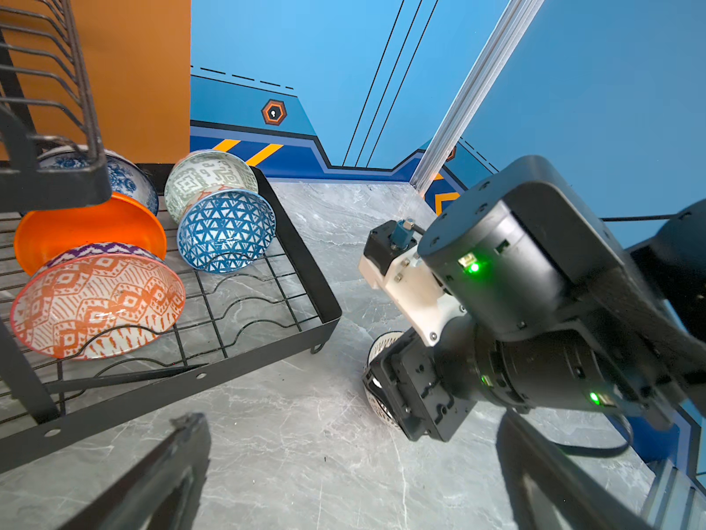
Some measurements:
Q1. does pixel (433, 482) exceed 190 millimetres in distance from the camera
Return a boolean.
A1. true

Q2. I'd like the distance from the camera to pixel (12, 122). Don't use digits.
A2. ninety-six millimetres

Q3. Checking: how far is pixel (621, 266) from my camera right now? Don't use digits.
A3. one hundred twenty-one millimetres

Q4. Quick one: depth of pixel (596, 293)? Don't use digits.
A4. one hundred twenty-seven millimetres

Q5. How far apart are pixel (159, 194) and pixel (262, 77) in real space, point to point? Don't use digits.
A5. two hundred thirty-nine millimetres

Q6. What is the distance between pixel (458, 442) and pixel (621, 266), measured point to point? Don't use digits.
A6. three hundred forty-two millimetres

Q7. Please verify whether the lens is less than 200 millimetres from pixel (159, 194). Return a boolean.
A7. false

